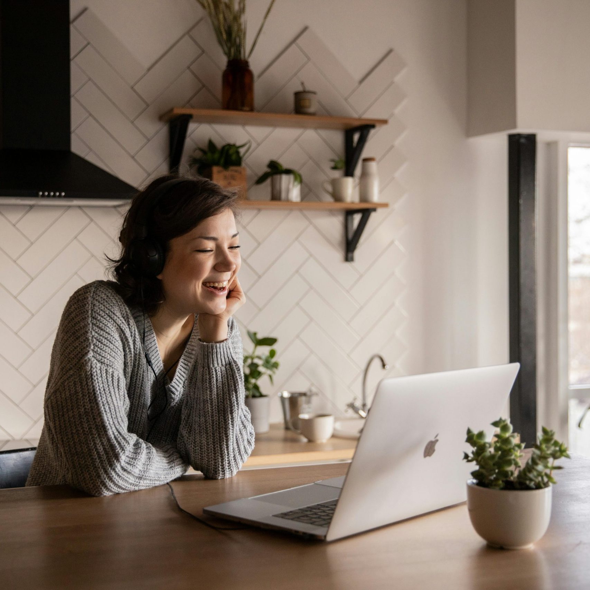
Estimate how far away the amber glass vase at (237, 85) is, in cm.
272.1
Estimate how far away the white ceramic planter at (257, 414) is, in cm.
267.4
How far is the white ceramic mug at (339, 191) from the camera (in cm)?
289.8
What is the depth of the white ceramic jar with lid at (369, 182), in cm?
294.3
